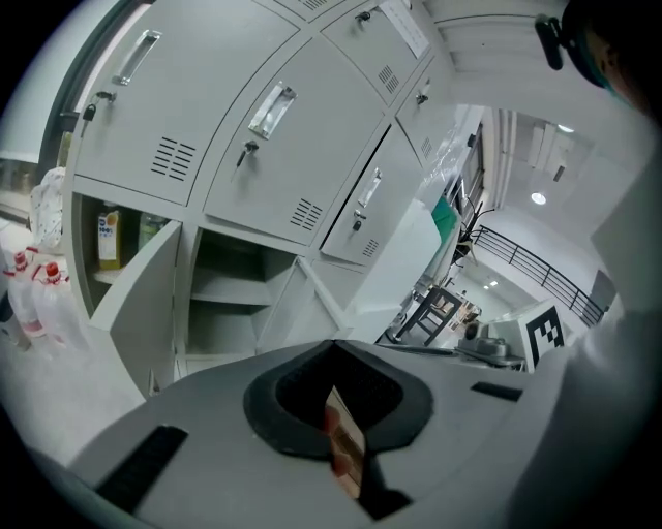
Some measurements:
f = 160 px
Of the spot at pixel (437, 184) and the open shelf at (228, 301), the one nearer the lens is the open shelf at (228, 301).
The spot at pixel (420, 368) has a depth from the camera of 6 cm.
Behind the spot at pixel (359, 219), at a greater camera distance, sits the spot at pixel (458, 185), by 196 cm.
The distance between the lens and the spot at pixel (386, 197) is 47 cm.
